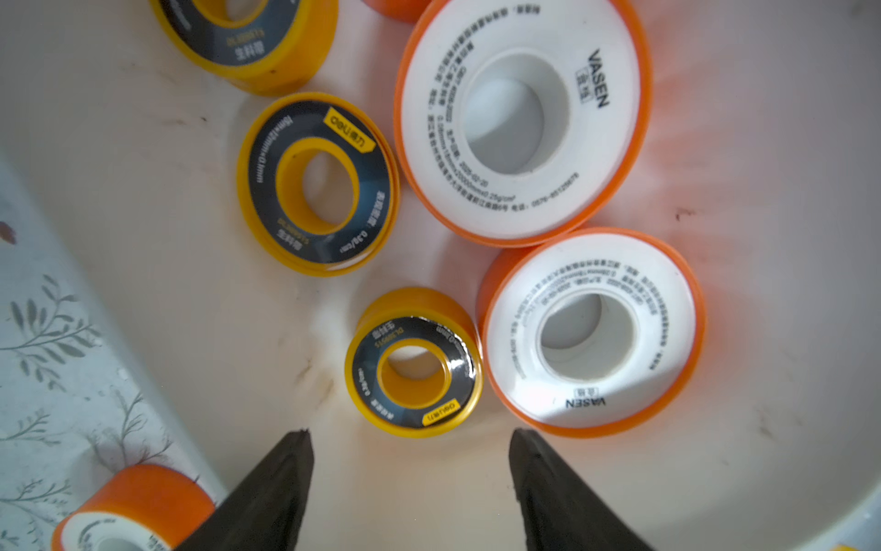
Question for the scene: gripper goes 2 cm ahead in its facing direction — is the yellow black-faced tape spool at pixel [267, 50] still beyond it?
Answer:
Yes.
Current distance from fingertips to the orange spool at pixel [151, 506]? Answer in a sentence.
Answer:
The gap between the jaw tips and the orange spool at pixel [151, 506] is about 15.4 cm.
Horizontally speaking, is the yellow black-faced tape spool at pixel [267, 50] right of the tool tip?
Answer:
No.
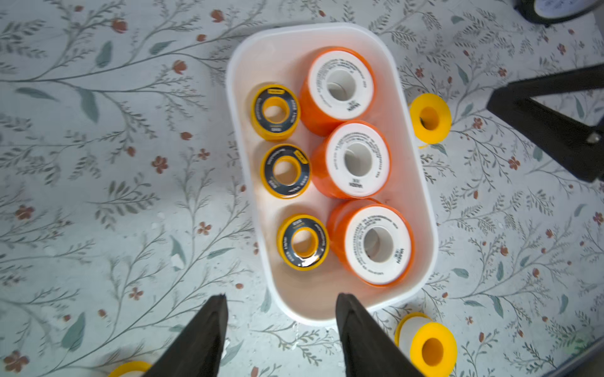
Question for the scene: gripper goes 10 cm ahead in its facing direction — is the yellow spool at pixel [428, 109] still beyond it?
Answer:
Yes.
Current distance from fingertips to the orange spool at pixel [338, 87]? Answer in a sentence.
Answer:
The gap between the jaw tips and the orange spool at pixel [338, 87] is about 20.3 cm.
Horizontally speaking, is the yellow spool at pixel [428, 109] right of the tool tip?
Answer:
Yes.
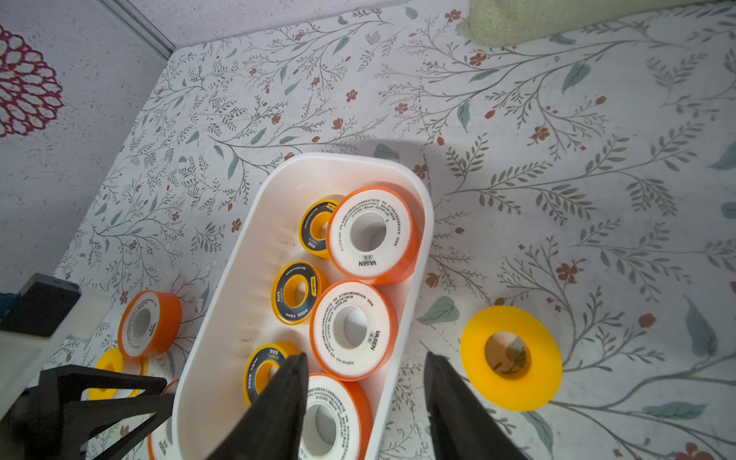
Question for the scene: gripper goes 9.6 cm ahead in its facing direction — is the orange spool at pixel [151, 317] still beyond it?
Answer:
Yes.
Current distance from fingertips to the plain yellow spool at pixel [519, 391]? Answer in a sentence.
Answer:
The gap between the jaw tips and the plain yellow spool at pixel [519, 391] is about 12.5 cm.
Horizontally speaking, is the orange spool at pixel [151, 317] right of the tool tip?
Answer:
No.
